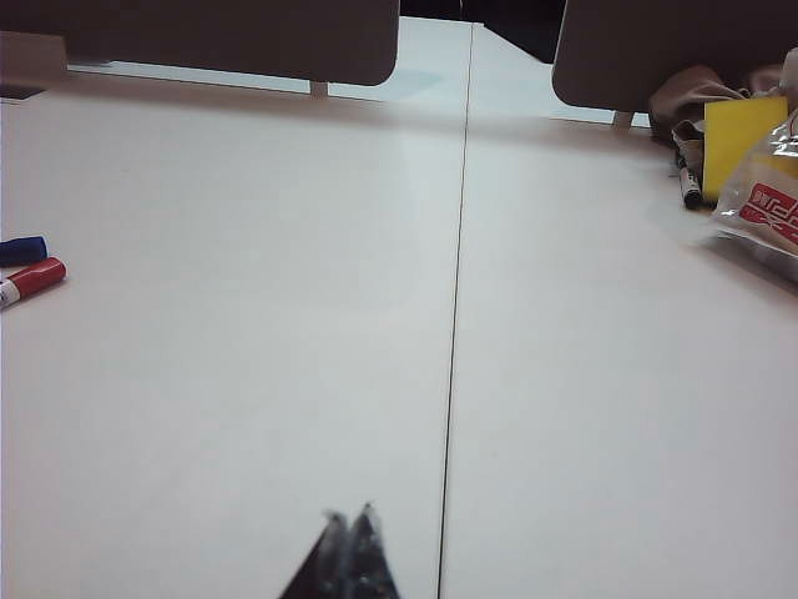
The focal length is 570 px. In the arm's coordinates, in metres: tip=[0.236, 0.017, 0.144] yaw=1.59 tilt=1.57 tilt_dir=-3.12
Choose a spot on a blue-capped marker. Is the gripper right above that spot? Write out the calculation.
Blue-capped marker: pixel (26, 250)
Spot straight below the gripper: below the picture
Error right in the picture ≈ -0.240 m
Error up in the picture ≈ 0.271 m
Picture right, in the arm's axes = (cos(yaw), sin(yaw)) = (cos(1.59), sin(1.59)) = (-0.019, 1.000)
Picture up, in the arm's axes = (-sin(yaw), cos(yaw)) = (-1.000, -0.019)
Move = error right * picture right + error up * picture up = -0.240 * (-0.019, 1.000) + 0.271 * (-1.000, -0.019) = (-0.266, -0.245) m
New position = tip + move = (0.236, 0.017) + (-0.266, -0.245) = (-0.030, -0.228) m
Length of the move = sqrt((-0.266)^2 + (-0.245)^2) = 0.362 m
Lined up (within 0.02 m)? 0.362 >= 0.02, so no
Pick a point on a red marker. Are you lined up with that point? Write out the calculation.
Red marker: pixel (45, 273)
Spot straight below the gripper: below the picture
Error right in the picture ≈ -0.214 m
Error up in the picture ≈ 0.246 m
Picture right, in the arm's axes = (cos(yaw), sin(yaw)) = (cos(1.59), sin(1.59)) = (-0.019, 1.000)
Picture up, in the arm's axes = (-sin(yaw), cos(yaw)) = (-1.000, -0.019)
Move = error right * picture right + error up * picture up = -0.214 * (-0.019, 1.000) + 0.246 * (-1.000, -0.019) = (-0.242, -0.219) m
New position = tip + move = (0.236, 0.017) + (-0.242, -0.219) = (-0.006, -0.202) m
Length of the move = sqrt((-0.242)^2 + (-0.219)^2) = 0.326 m
Lined up (within 0.02 m)? 0.326 >= 0.02, so no
